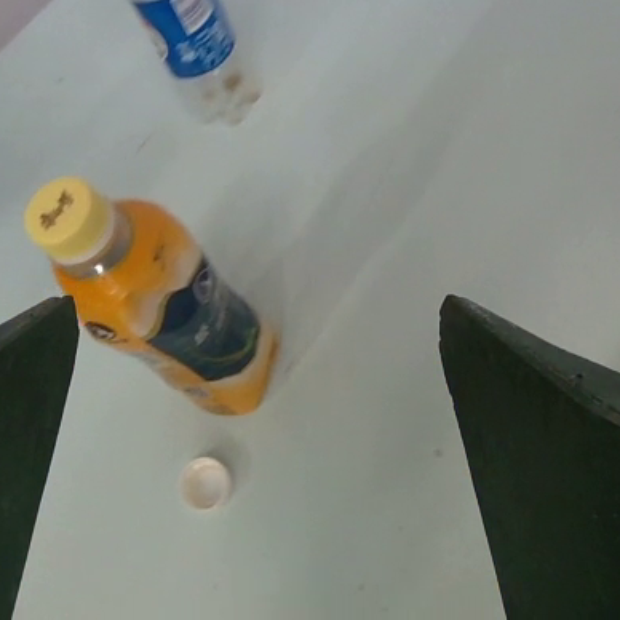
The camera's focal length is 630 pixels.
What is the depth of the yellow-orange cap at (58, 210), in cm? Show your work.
Actual size ≈ 3.3 cm
Endpoints: (37, 191), (99, 246)
Size in the image = √((99 - 37)² + (246 - 191)²) = 83 px
Distance from the camera = focal length · actual size / size in the image = 630 · 3.3 / 83 = 25.0 cm
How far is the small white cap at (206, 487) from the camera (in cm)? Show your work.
Actual size ≈ 3.0 cm
Endpoints: (206, 457), (206, 508)
Size in the image = 508 - 457 = 51 px
Distance from the camera = focal length · actual size / size in the image = 630 · 3.0 / 51 = 37.1 cm
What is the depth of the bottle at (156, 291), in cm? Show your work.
Actual size ≈ 5.9 cm
Endpoints: (99, 340), (202, 252)
Size in the image = √((202 - 99)² + (340 - 252)²) = 135 px
Distance from the camera = focal length · actual size / size in the image = 630 · 5.9 / 135 = 27.5 cm
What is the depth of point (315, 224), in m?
0.452
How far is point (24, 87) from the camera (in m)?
0.619
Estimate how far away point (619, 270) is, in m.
0.377
